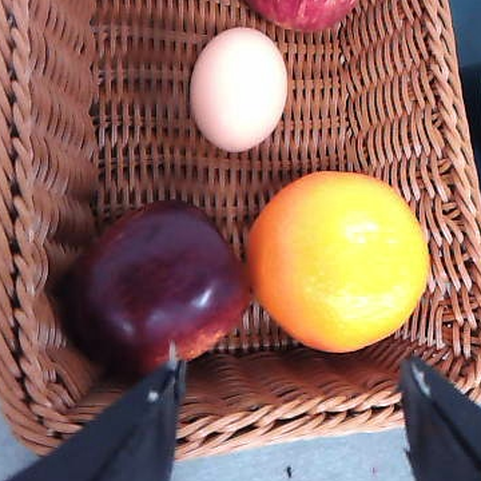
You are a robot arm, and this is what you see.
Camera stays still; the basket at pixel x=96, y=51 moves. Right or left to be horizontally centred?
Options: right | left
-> right
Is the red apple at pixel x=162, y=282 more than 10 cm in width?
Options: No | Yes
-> No
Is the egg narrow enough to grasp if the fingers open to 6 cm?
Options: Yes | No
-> Yes
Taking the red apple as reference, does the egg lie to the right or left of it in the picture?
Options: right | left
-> right
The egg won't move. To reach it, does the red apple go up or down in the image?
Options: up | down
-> up
